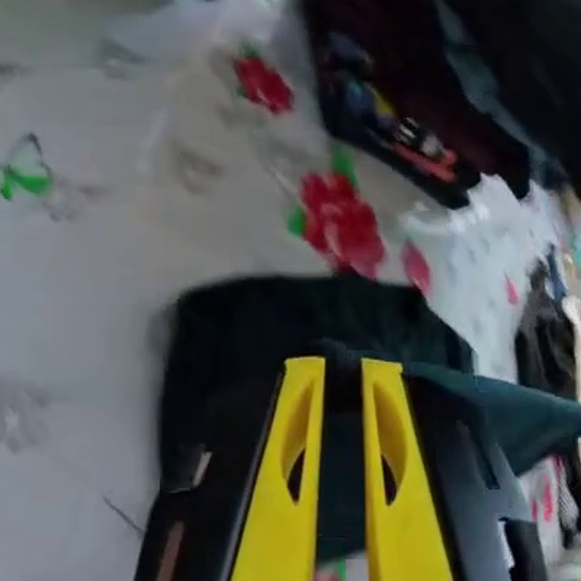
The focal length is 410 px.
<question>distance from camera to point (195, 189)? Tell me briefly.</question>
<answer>About 36.6 cm.</answer>
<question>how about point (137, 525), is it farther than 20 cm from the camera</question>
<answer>yep</answer>
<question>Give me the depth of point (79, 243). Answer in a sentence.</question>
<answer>It's roughly 28.2 cm from the lens.</answer>
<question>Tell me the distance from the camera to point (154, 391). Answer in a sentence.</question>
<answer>It's roughly 29.5 cm from the lens.</answer>
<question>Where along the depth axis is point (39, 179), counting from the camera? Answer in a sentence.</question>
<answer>It's roughly 26.9 cm from the lens.</answer>
